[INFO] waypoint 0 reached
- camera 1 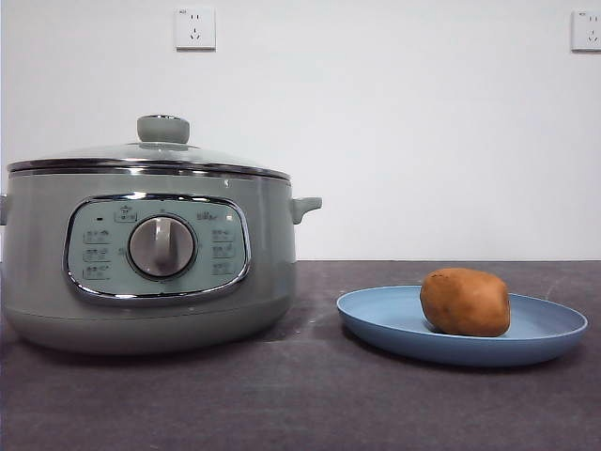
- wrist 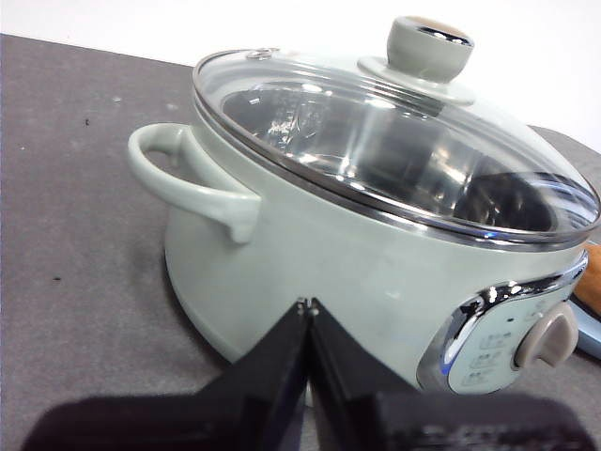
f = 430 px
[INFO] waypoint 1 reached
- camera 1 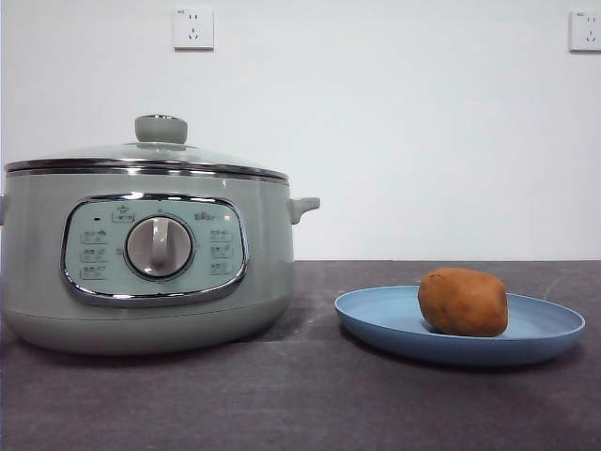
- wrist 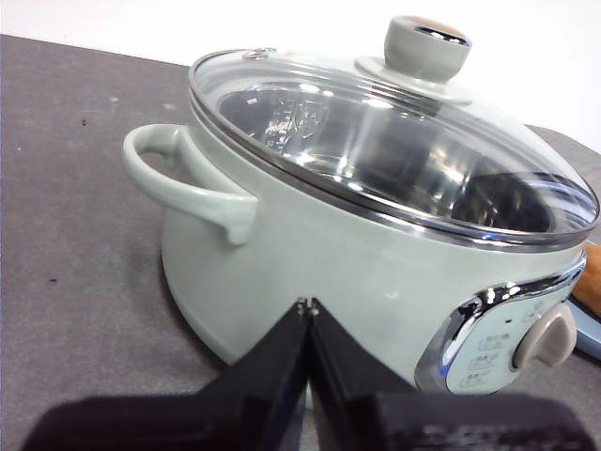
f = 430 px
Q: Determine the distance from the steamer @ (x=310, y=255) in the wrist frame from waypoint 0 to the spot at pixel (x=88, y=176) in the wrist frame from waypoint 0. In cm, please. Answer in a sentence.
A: I'd say 26.9 cm.
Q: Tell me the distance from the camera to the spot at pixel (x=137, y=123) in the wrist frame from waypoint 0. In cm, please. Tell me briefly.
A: Maybe 47.9 cm.
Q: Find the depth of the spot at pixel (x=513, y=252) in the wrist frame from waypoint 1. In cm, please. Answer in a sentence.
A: I'd estimate 18.0 cm.
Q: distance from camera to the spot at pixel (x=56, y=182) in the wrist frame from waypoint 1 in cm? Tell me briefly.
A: Close to 35.2 cm.
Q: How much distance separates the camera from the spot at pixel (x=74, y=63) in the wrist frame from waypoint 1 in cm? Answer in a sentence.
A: That's 57.7 cm.
